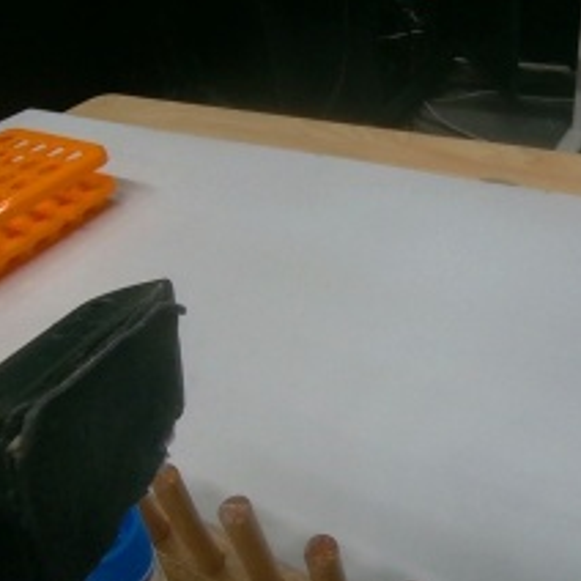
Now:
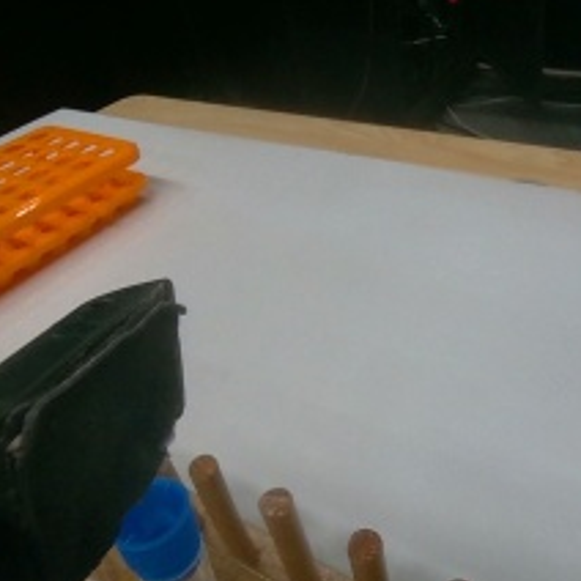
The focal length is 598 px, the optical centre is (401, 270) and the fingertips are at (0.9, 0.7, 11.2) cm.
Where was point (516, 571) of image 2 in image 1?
[497, 577]
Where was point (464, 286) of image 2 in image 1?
[435, 288]
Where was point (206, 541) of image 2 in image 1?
[167, 550]
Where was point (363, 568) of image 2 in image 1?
[319, 572]
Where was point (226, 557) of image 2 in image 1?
[183, 566]
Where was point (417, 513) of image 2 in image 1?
[395, 518]
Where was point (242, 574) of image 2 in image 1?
out of view
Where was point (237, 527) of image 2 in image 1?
[201, 534]
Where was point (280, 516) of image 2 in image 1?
[240, 523]
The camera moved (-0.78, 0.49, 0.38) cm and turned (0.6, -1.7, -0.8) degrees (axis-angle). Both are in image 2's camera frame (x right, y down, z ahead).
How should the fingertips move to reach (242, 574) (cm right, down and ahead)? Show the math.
Same point in image 1: out of view, so can't triangulate
Depth by eye ≈ 21.8 cm
Right of the camera ≈ -5.9 cm
Down from the camera ≈ 11.2 cm
From the fingertips = (right, down, depth) - fingertips = (-5.9, 11.2, 21.8) - (0.9, 0.7, 11.2) = (-6.8, 10.5, 10.6) cm
Between the fingers? no
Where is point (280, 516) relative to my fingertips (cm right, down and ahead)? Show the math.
Same point in image 1: (240, 523)
Lens distortion: small
Without the rotation = (240, 523) rotated by (-0.6, 1.7, 0.8) degrees = (255, 526)
Shift in x = 255 - 280 = -25 px
Pixels from centre = 255 - 401 = -146 px
Depth = (focal length × move right - pixels from centre × move ahead) / shift = (598 × (-0.78) - (-146) × 0.38) / (-25) = (-466.44 - (-55.48)) / (-25) = -410.96 / (-25) = 16.4 cm
Right of the camera = (x - centre x) × depth / focal length = (280 - 401) × 16.4 / 598 = -3.3 cm
Down from the camera = (y - centre y) × depth / focal length = (516 - 270) × 16.4 / 598 = 6.7 cm
From the fingertips = (right, down, depth) - fingertips = (-3.3, 6.7, 16.4) - (0.9, 0.7, 11.2) = (-4.2, 6.0, 5.2) cm
Between the fingers? no
